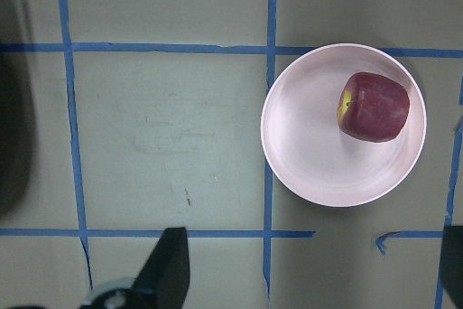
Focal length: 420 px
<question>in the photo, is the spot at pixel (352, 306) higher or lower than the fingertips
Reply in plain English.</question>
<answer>The spot at pixel (352, 306) is lower in the photo.</answer>
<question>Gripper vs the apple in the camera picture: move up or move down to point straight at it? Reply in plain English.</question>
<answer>Direction: up.</answer>
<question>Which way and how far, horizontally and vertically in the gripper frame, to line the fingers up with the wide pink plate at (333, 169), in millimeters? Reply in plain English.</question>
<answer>It's 43 millimeters to the right and 82 millimeters down in the gripper's frame.</answer>
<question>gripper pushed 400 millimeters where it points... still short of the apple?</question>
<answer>No.</answer>
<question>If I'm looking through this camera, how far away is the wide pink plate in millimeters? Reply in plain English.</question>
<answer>It's about 532 millimeters away.</answer>
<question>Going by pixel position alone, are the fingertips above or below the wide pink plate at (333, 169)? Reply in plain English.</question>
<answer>The fingertips appear below the wide pink plate at (333, 169) in the image.</answer>
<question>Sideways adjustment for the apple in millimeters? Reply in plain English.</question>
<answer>Close to 75 millimeters to the right.</answer>
